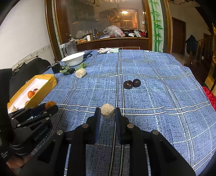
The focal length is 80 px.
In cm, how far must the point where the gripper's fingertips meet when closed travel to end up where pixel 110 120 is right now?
4.4

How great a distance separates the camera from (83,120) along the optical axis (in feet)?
0.552

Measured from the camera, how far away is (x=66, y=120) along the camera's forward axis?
172mm

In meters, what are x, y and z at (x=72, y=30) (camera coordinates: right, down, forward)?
(-0.561, -0.951, 1.027)

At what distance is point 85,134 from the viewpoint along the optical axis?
66mm

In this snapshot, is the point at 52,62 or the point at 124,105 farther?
the point at 52,62

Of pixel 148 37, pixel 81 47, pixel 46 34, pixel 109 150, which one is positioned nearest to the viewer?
pixel 109 150

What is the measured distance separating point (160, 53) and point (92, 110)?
537 millimetres

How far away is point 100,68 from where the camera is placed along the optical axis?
0.357 m

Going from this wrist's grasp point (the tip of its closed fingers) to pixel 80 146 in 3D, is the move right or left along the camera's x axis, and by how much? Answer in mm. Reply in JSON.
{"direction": "left", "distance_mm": 21}

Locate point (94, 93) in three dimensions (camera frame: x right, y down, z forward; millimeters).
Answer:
(-35, 11, 236)

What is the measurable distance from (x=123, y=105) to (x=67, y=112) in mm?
140

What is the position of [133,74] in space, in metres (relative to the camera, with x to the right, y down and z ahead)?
(0.097, -0.054, 0.292)

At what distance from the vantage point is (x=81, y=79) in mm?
298

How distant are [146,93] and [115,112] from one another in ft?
0.452

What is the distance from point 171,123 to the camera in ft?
0.411

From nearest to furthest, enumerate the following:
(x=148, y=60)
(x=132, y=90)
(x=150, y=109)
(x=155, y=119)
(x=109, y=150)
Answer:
(x=109, y=150)
(x=155, y=119)
(x=150, y=109)
(x=132, y=90)
(x=148, y=60)

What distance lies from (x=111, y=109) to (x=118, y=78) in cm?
17.7

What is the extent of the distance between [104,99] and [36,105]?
0.806 feet

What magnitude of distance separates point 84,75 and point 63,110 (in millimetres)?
177

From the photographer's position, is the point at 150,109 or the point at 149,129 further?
the point at 150,109

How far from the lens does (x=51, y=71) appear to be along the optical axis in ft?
1.487

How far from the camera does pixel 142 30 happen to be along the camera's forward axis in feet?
2.446

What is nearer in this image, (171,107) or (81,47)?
(171,107)

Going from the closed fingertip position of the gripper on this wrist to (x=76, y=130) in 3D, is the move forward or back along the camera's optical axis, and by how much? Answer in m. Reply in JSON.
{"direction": "back", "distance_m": 0.063}

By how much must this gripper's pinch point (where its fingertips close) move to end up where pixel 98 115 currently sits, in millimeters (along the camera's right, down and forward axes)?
(-12, -5, -34)

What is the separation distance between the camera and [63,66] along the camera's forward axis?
16.77 inches
